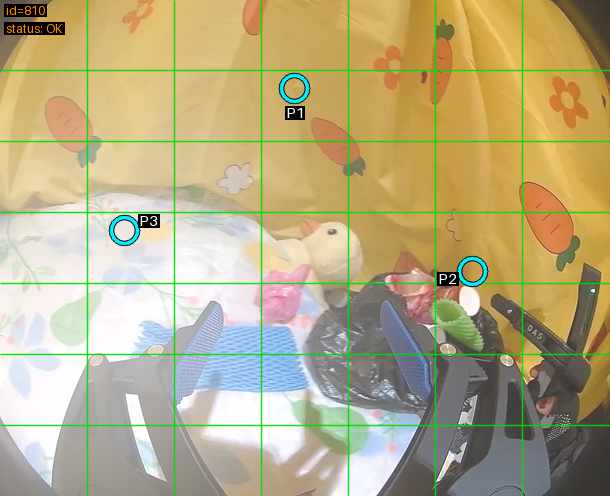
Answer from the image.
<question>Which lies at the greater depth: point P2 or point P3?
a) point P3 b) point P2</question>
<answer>b</answer>
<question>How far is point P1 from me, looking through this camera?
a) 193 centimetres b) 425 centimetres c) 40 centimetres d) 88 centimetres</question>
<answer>c</answer>
